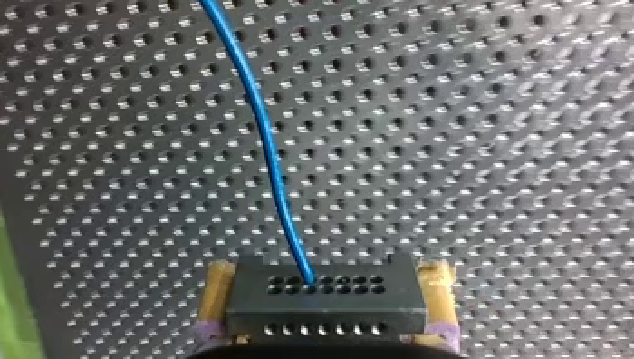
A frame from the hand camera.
Point (192, 258): more than 620 mm from the lens or not?
nope
From where the camera stands, is point (522, 189) or point (303, 350) closer? Reply in plain English.
It's point (303, 350).
Depth reading at point (564, 126) in millimetres? Reply in plain English.
Looks like 351 mm.
Tell me if point (60, 38) is farther away than point (15, 258).
nope
please estimate depth for point (522, 225)
Use millimetres. Reply in plain English.
Close to 385 mm.
